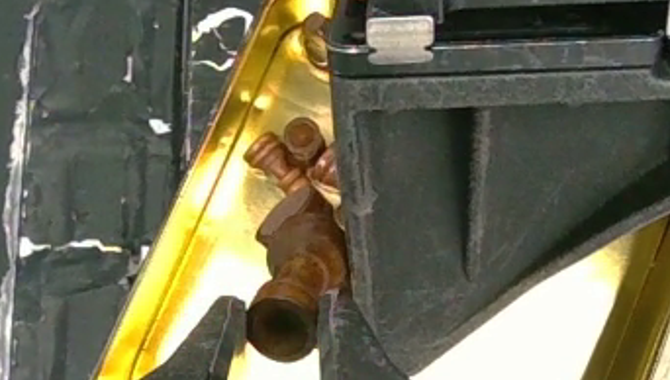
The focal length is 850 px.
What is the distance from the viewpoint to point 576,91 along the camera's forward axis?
0.419 ft

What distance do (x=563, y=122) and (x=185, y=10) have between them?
241mm

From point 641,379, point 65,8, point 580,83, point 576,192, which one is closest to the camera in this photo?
point 580,83

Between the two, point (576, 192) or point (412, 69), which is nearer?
point (412, 69)

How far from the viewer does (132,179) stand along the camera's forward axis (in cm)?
34.5

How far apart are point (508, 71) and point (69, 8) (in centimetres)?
27.3

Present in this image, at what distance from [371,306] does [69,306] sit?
204 millimetres

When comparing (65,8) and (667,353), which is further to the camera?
(65,8)

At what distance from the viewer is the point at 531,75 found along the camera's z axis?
12.7 cm

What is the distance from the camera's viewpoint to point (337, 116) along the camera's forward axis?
136 millimetres

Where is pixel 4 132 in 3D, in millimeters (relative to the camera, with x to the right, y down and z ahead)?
(-136, -24, 349)

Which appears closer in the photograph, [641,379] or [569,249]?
[569,249]

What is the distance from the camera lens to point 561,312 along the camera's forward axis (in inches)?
12.76

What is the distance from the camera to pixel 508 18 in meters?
0.127

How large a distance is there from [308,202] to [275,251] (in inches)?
0.51

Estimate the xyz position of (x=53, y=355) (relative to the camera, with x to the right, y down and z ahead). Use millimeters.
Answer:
(-112, 66, 335)

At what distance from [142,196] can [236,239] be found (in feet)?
0.144

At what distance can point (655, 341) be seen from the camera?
30.1 cm

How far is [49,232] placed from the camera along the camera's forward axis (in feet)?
1.124

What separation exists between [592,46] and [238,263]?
0.743 feet

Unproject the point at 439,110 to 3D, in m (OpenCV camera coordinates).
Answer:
(0.018, -0.013, 0.146)

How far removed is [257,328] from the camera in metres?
0.149

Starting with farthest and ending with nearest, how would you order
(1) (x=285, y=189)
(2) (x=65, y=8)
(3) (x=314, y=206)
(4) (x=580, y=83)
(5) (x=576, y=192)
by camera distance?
(2) (x=65, y=8) > (1) (x=285, y=189) > (3) (x=314, y=206) > (5) (x=576, y=192) > (4) (x=580, y=83)
